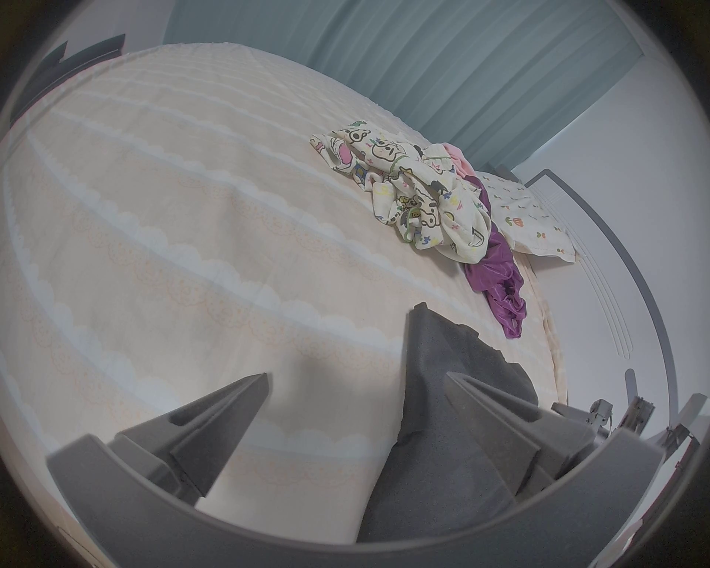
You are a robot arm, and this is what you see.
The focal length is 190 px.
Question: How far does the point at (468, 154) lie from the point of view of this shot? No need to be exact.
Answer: 116cm

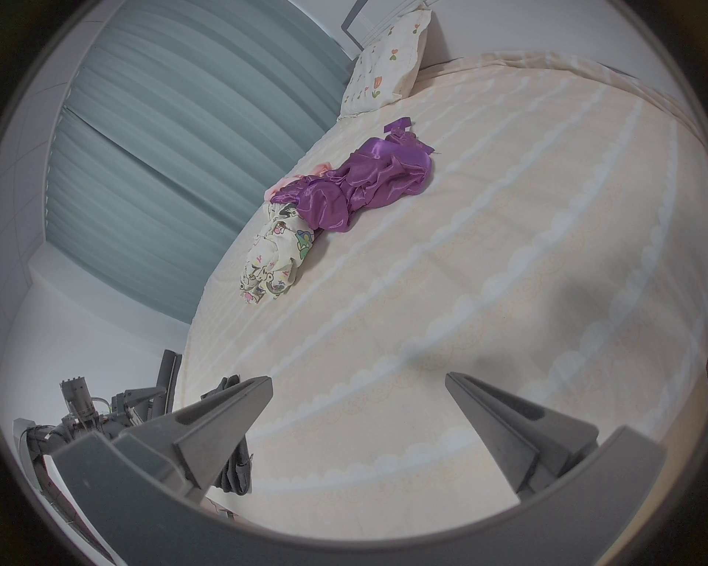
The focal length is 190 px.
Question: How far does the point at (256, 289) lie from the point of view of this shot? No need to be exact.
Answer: 39cm

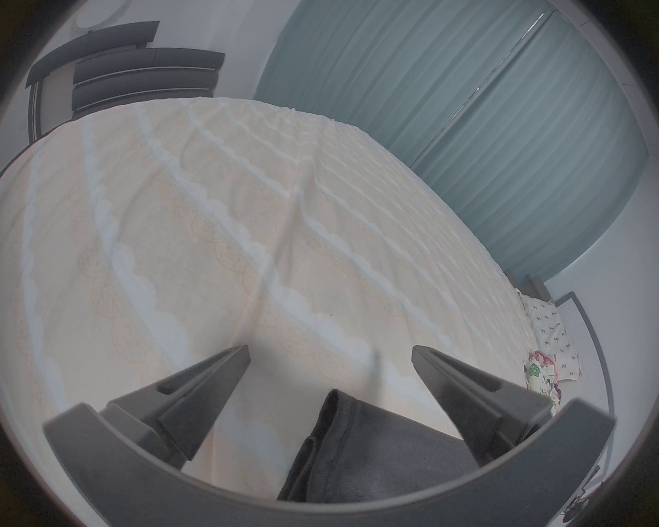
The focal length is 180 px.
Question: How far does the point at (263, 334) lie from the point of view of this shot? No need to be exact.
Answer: 9cm

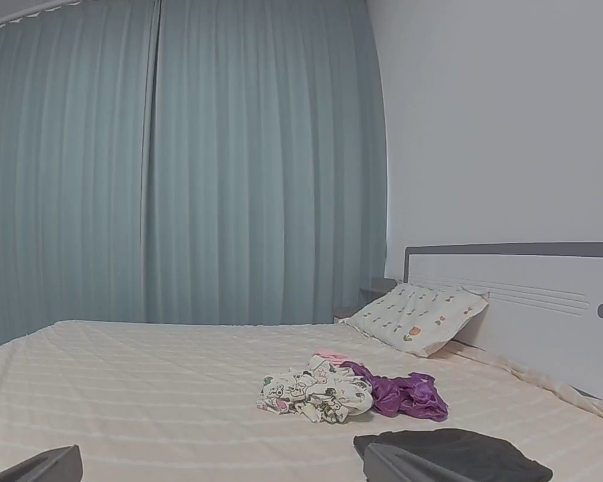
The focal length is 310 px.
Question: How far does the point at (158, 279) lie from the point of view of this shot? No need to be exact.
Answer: 183cm

